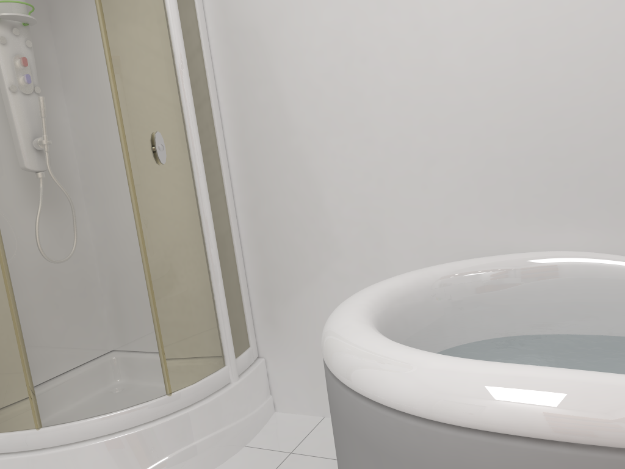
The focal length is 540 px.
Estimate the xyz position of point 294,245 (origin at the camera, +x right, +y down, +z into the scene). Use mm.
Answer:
(-69, 44, 2086)

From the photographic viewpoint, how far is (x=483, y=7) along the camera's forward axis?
64.4 inches

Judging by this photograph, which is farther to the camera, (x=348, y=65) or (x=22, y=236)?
(x=22, y=236)

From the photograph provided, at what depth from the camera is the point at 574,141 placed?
1585mm

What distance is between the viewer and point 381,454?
0.93 meters

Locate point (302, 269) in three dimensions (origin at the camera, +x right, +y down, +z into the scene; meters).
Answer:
(-0.04, 0.14, 2.09)

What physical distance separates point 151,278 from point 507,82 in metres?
1.28

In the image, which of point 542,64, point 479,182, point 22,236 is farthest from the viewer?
point 22,236

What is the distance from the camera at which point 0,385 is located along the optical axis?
1673 mm

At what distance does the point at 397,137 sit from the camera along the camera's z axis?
5.99 ft

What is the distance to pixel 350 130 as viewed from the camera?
6.23 feet

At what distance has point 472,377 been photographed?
2.68ft

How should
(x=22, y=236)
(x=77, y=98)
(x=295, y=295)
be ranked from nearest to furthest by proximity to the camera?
(x=295, y=295) → (x=22, y=236) → (x=77, y=98)

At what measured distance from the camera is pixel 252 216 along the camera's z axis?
2.15m

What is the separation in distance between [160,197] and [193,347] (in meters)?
0.53

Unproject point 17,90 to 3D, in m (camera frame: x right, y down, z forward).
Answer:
(-1.14, -0.56, 2.10)

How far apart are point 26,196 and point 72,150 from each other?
1.08 ft

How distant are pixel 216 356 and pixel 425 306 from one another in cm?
86

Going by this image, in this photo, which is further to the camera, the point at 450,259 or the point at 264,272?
the point at 264,272

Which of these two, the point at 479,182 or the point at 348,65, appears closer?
the point at 479,182

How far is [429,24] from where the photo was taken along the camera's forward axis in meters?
1.71

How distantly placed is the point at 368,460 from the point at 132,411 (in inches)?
41.2

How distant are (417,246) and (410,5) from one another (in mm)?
784
